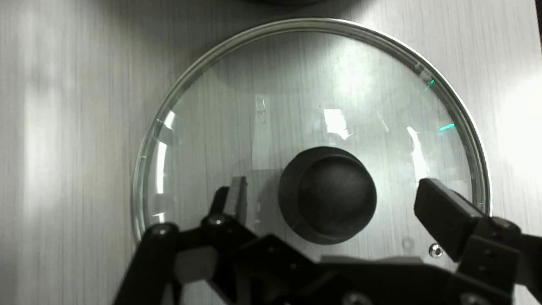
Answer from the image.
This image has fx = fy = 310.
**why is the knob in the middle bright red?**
it's not red, it's black

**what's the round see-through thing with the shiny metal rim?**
a glass pot lid

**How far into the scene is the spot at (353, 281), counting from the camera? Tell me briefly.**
Roughly 3.5 inches.

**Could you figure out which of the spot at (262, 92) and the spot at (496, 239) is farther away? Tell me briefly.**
The spot at (262, 92), I'd say.

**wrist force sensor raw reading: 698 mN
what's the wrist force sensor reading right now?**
the wrist force sensor reads 698 mN.

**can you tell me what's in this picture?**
a clear glass lid with a black knob lies on a grey surface, with a black robot gripper reaching in from the bottom.

